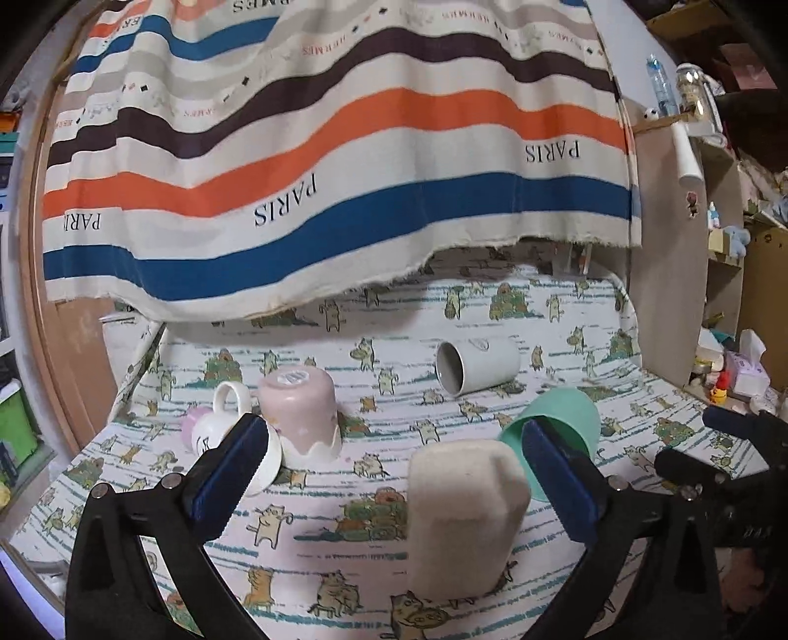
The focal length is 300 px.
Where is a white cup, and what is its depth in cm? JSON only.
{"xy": [476, 367], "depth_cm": 40.2}
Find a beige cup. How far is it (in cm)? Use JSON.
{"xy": [463, 512], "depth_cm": 12.2}
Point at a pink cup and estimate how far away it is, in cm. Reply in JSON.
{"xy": [303, 411], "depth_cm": 27.3}
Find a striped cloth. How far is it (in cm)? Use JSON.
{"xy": [335, 163], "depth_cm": 33.7}
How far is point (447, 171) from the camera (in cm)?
39.9
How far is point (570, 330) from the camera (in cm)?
50.1
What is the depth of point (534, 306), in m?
0.498
